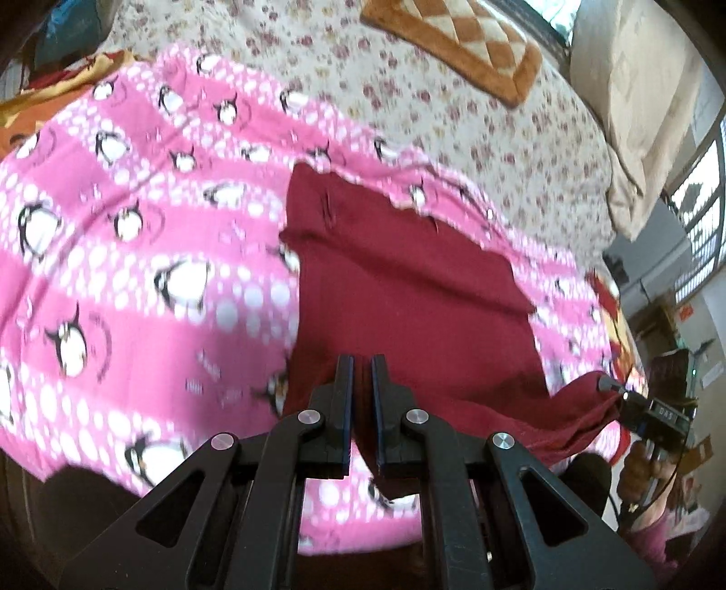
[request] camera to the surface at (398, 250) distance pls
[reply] Close to 30.6 cm.
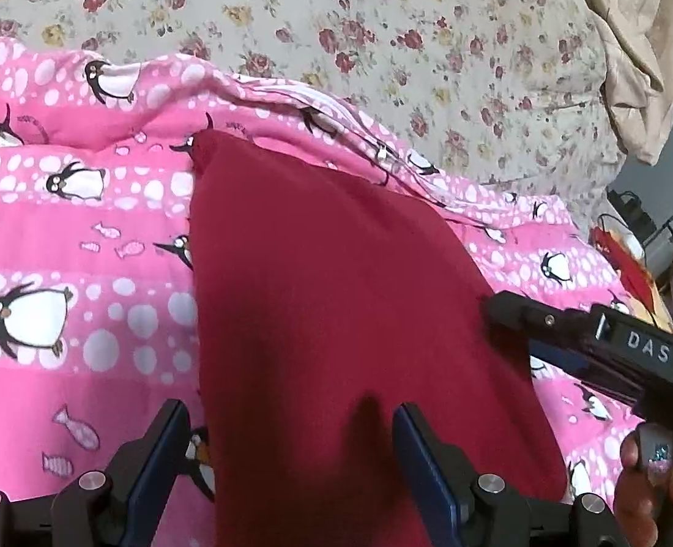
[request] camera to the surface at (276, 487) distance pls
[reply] Close to 11.3 cm.
